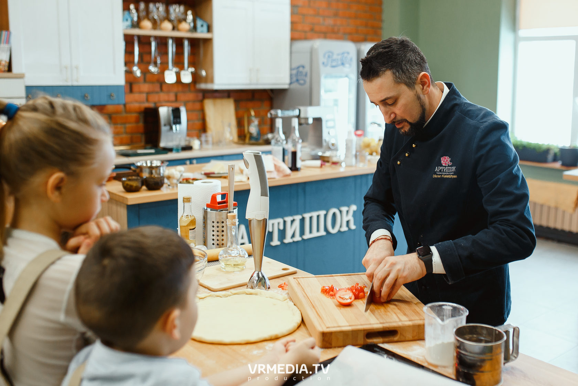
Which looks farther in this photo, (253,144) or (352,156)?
(253,144)

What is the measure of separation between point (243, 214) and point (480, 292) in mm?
1912

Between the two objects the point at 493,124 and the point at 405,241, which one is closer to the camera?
the point at 493,124

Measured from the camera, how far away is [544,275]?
4.37 m

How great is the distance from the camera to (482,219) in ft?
5.57

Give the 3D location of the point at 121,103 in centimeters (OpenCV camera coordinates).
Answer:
(-150, -80, 463)

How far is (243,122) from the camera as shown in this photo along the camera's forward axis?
583 cm

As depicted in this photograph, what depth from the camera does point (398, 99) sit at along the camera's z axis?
66.5 inches

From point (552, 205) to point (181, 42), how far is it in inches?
158

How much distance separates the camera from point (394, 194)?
1.94 meters

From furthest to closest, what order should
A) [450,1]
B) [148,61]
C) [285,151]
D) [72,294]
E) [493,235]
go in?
[450,1]
[148,61]
[285,151]
[493,235]
[72,294]

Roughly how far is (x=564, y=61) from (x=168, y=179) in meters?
4.36

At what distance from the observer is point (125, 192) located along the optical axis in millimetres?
2973

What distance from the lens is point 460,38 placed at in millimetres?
5906

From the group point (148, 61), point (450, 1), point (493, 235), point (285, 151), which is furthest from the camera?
point (450, 1)

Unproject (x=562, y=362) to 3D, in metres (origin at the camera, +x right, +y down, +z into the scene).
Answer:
(1.54, 0.95, 2.93)

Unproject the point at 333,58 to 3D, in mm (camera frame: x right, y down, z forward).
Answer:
(479, -1431, 5543)

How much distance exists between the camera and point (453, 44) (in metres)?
6.00

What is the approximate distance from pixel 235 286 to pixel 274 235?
1.79 m

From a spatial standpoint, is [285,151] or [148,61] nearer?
[285,151]

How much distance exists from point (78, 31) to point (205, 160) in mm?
1520

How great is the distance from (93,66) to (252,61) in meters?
1.60

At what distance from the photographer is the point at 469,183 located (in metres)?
1.66
